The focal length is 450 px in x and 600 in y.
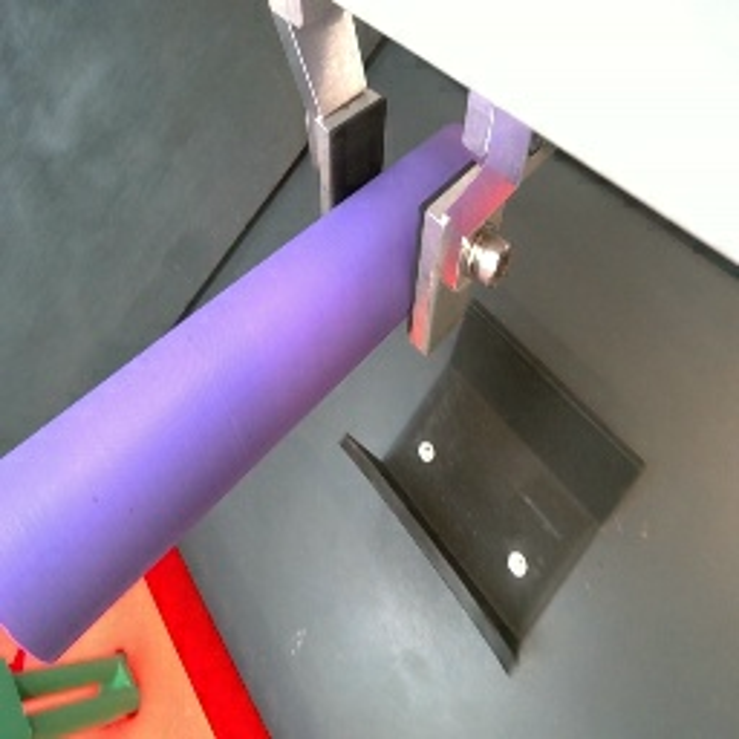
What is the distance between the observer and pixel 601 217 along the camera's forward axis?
0.310m

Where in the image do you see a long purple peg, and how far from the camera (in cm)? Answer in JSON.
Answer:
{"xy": [203, 405], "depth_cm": 10.9}

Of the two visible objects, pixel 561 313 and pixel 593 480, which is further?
pixel 561 313

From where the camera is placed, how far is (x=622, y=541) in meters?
0.262

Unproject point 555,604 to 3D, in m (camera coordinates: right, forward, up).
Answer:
(0.115, 0.265, -0.103)

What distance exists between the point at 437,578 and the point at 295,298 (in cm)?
21.3

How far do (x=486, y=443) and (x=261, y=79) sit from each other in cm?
29.2

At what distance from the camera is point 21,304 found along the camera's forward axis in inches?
14.56

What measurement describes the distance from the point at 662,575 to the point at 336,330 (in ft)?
0.772

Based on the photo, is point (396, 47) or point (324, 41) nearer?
point (324, 41)

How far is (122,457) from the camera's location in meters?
0.100

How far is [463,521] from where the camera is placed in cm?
28.6

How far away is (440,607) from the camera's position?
28.6 centimetres

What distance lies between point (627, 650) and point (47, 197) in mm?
471

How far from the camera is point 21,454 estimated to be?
0.100m

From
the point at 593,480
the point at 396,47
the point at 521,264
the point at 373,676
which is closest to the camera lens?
the point at 593,480

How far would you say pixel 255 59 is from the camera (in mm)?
379

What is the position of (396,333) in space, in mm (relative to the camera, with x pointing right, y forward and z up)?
(27, 340, 22)
